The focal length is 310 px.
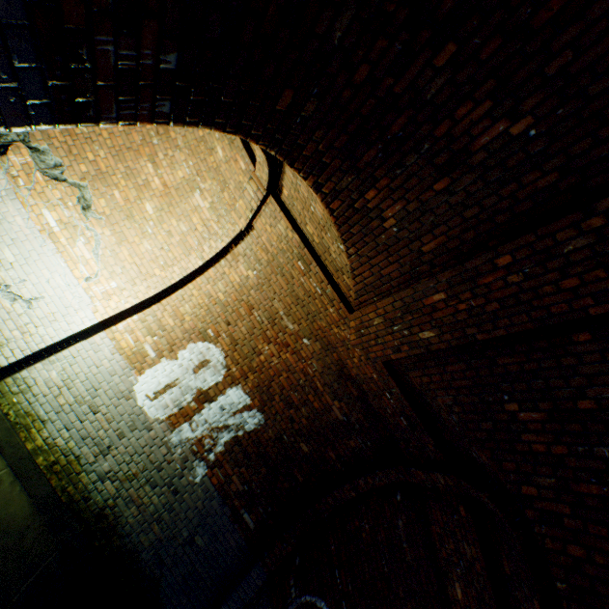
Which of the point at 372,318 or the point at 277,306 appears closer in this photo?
the point at 372,318

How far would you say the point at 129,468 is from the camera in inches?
191

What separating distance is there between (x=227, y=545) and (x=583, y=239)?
6.27m

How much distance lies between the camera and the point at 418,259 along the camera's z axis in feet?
10.9

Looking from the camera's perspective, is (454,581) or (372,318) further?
(454,581)

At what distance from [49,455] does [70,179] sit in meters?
4.39

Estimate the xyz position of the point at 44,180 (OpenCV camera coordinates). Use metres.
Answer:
(-4.26, -2.03, 5.08)

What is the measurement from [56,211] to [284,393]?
500 cm

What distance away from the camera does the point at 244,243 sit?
546 centimetres

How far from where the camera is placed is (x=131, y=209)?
5.63 m

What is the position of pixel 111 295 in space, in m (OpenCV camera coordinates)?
(-3.37, -0.16, 5.41)

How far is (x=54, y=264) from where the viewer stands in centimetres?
510

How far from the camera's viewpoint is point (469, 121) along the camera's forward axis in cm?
214

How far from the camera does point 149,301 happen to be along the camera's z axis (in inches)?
222

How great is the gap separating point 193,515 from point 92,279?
431 cm

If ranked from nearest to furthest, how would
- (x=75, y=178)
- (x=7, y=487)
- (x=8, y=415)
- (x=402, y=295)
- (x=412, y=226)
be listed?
(x=412, y=226)
(x=402, y=295)
(x=7, y=487)
(x=8, y=415)
(x=75, y=178)

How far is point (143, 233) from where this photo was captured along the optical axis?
18.7 ft

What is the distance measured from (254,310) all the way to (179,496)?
10.8ft

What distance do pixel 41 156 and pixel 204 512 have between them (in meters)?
6.38

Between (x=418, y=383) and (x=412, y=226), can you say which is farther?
(x=418, y=383)

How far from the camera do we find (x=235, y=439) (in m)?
5.63

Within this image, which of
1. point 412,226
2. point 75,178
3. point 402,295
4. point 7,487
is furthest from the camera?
point 75,178

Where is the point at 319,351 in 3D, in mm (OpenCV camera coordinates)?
(278, 829, 5439)
